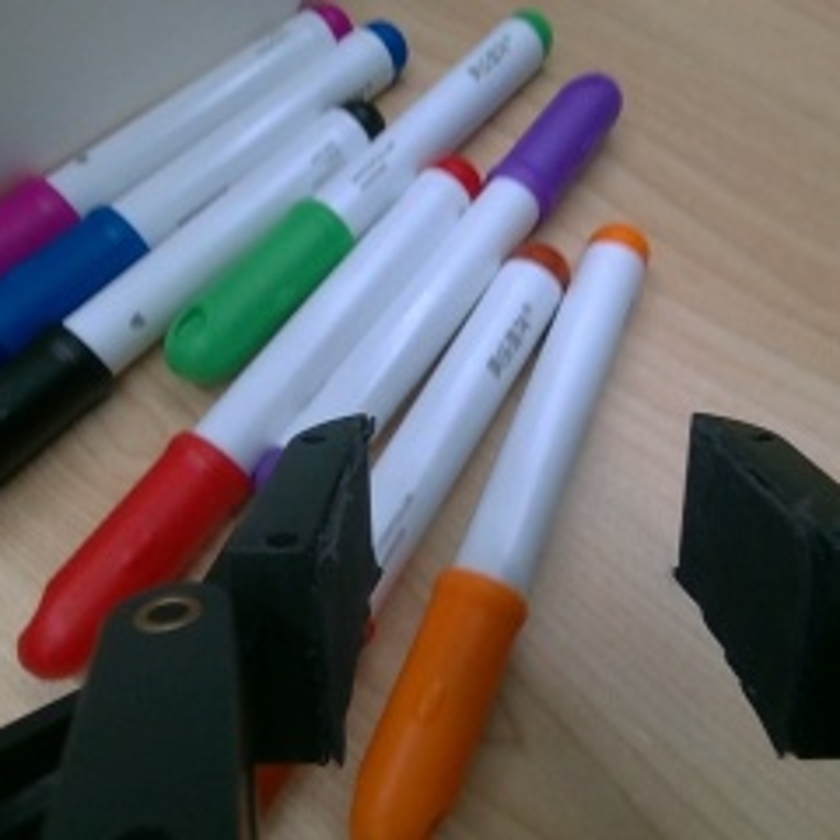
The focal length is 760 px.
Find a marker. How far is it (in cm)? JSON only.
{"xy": [411, 778], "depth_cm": 11.7}
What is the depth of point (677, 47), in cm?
21.7
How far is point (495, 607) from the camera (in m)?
0.130
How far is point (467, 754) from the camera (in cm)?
12.3
